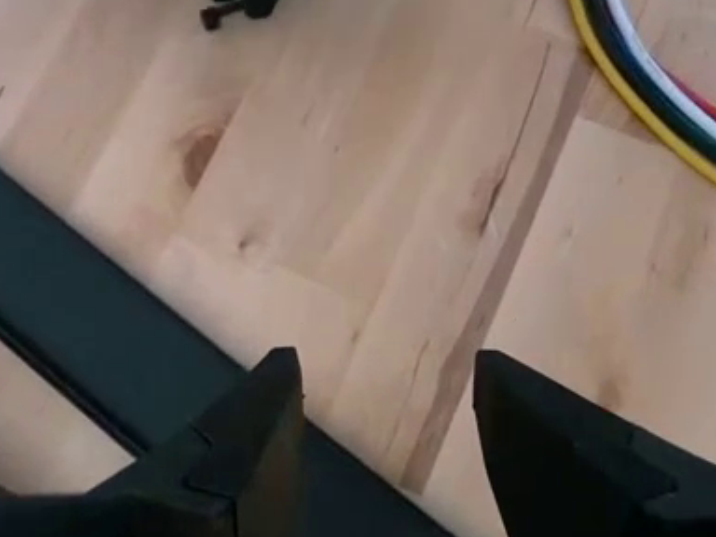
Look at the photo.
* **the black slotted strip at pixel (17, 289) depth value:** 0.239 m
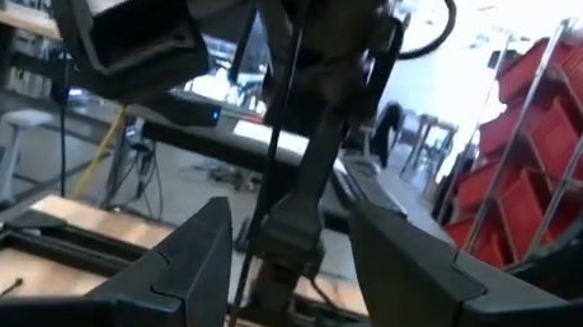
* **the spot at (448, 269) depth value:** 0.071 m
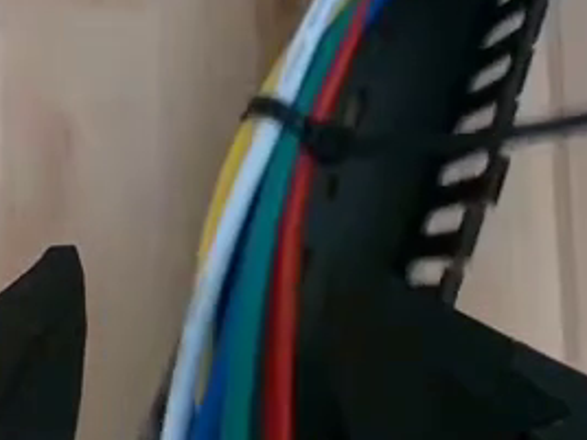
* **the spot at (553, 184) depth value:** 0.251 m
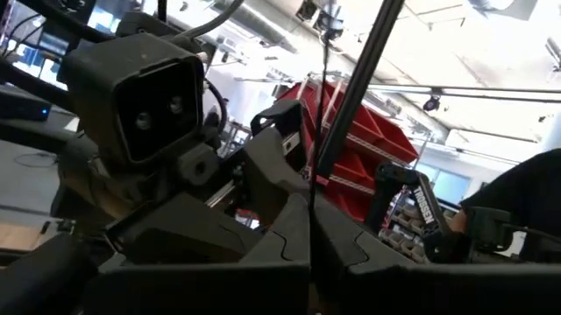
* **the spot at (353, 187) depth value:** 2.324 m
